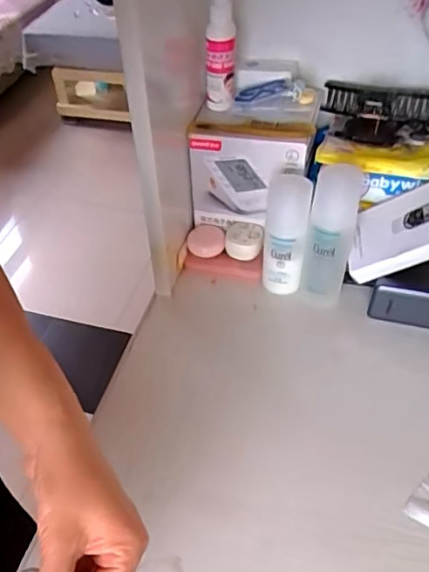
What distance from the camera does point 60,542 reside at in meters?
0.285

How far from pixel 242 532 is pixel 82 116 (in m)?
2.302

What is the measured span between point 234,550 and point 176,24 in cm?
53.4

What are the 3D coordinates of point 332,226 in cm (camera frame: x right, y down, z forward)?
(11.8, -5.9, 55.7)

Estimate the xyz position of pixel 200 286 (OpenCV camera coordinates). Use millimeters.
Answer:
(-18, 1, 663)

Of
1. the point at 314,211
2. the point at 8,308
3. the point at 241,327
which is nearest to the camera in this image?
the point at 8,308

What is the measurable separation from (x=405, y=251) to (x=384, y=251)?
22mm

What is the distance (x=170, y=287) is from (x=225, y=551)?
0.319 meters

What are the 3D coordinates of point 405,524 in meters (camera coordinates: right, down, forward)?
(0.164, 0.207, 0.457)

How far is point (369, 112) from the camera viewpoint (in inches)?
24.27

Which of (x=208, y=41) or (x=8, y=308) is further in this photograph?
(x=208, y=41)

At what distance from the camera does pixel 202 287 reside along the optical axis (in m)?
0.663

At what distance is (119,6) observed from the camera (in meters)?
0.438

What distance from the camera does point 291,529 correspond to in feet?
1.509

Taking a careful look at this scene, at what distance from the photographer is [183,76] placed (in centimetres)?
63.7

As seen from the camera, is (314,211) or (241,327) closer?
(314,211)

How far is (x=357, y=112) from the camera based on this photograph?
620mm

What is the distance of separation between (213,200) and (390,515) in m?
0.401

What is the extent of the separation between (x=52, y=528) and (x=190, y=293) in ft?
1.293

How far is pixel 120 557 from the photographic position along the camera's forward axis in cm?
29.7

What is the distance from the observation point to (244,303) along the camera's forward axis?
2.107 ft

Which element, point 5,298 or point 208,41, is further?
point 208,41

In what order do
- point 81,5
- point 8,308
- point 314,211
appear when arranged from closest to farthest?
point 8,308 → point 314,211 → point 81,5
